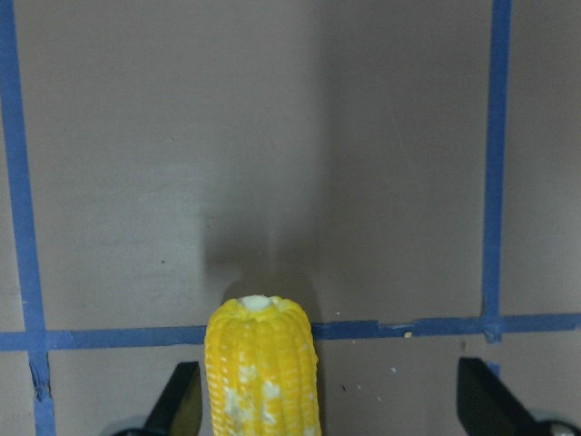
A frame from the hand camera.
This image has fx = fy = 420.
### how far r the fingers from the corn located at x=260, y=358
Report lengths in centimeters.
about 3.0 cm

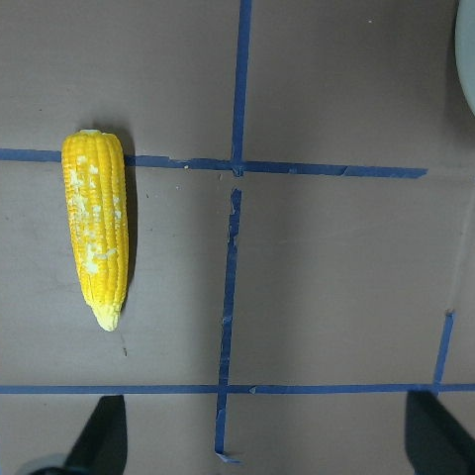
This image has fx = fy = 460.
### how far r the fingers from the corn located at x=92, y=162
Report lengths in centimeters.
about 26.7 cm

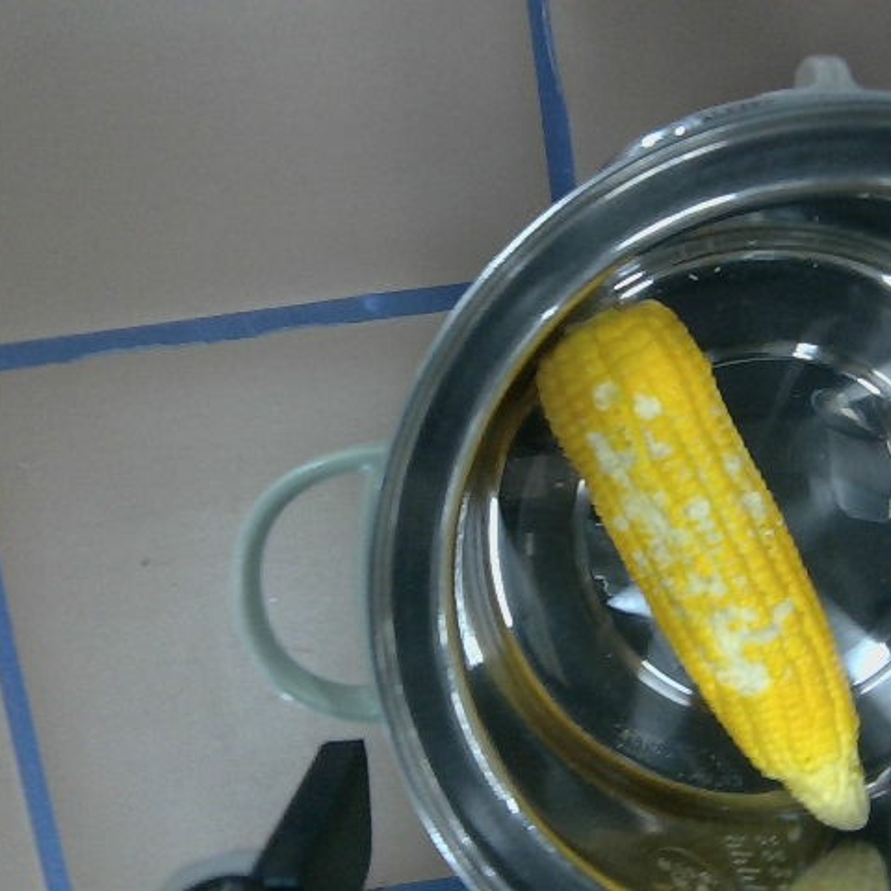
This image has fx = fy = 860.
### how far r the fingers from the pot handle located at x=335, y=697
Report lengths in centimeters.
about 9.1 cm

